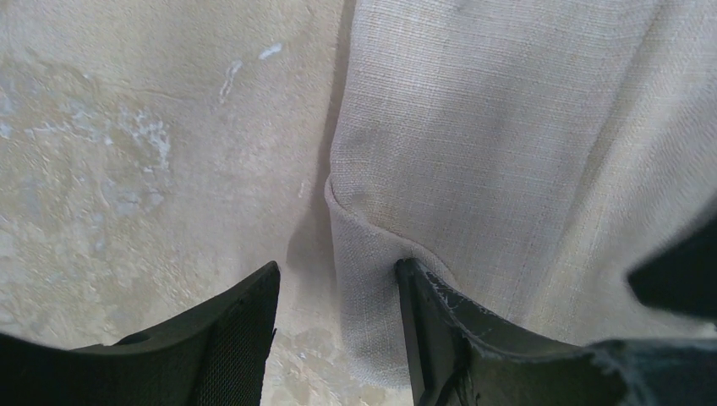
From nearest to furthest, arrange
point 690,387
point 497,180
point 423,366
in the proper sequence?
point 690,387 < point 423,366 < point 497,180

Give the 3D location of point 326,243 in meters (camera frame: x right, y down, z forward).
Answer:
(-0.016, 0.016, 0.156)

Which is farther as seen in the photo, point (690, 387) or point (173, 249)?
point (173, 249)

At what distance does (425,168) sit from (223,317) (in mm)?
90

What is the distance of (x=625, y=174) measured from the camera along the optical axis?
0.462ft

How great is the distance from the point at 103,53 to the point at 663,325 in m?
0.260

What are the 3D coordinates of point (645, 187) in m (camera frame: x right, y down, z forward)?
(0.111, -0.008, 0.142)

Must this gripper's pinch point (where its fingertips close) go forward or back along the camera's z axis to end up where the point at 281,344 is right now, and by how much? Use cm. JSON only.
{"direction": "forward", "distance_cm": 2.6}

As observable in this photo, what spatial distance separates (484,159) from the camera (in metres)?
0.141

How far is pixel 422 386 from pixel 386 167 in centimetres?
8.0

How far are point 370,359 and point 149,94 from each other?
0.141 meters

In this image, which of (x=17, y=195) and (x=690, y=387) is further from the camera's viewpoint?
(x=17, y=195)

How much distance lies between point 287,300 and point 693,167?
0.572 feet

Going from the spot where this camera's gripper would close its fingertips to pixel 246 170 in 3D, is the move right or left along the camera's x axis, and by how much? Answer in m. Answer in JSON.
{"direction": "left", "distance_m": 0.040}

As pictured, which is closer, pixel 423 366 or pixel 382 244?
pixel 423 366

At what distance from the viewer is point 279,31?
12.9 centimetres

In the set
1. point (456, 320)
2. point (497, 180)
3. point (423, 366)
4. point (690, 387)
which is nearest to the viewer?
point (690, 387)

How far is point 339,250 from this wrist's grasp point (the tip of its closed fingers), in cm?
1.0

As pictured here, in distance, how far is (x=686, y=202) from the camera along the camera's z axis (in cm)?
14.2

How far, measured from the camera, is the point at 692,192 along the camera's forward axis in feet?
0.462

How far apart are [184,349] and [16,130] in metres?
0.139

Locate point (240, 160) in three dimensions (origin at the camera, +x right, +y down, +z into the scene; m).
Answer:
(-0.049, -0.018, 0.144)

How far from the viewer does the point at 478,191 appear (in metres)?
0.145

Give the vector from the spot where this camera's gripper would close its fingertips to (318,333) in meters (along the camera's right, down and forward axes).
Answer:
(-0.014, 0.035, 0.024)

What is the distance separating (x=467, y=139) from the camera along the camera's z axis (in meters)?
0.139

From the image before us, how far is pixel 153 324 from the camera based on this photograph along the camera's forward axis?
172 mm

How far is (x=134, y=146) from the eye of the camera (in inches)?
5.65
